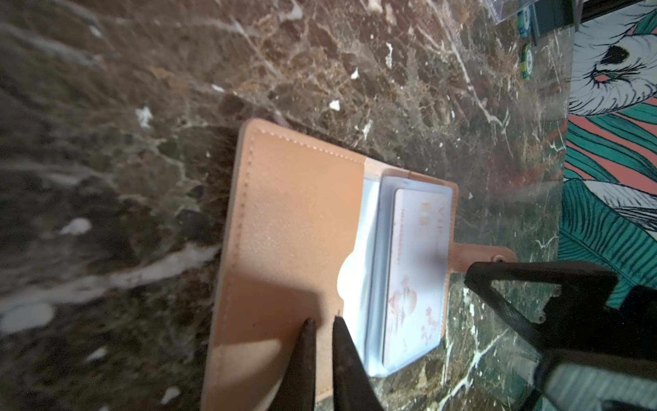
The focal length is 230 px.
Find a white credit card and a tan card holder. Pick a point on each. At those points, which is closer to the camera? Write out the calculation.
White credit card: at (421, 210), depth ≈ 12.8 cm
Tan card holder: at (297, 177), depth ≈ 9.0 cm
Comparison: 9.0 < 12.8
Answer: tan card holder
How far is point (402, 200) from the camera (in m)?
0.118
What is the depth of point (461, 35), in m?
0.178
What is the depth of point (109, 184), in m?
0.061
